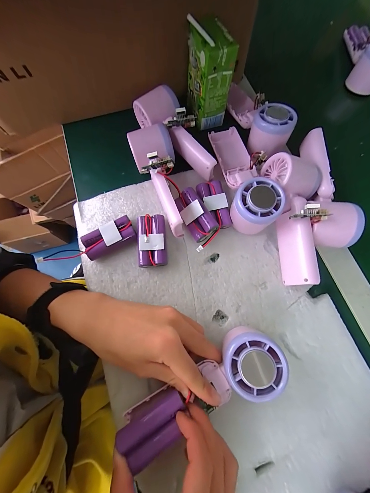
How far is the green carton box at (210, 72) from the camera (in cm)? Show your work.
Endpoints: (212, 16), (212, 128)
Real size ≈ 16.1 cm
Apparent size = 128 - 16 = 112 px
Focal length ≈ 200 px
Distance from the camera = focal length · real size / apparent size = 200 · 16.1 / 112 = 28.8 cm
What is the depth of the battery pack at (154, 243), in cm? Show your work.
Endpoints: (147, 214), (150, 267)
Real size ≈ 6.9 cm
Apparent size = √((150 - 147)² + (267 - 214)²) = 53 px
Distance from the camera = focal length · real size / apparent size = 200 · 6.9 / 53 = 26.0 cm
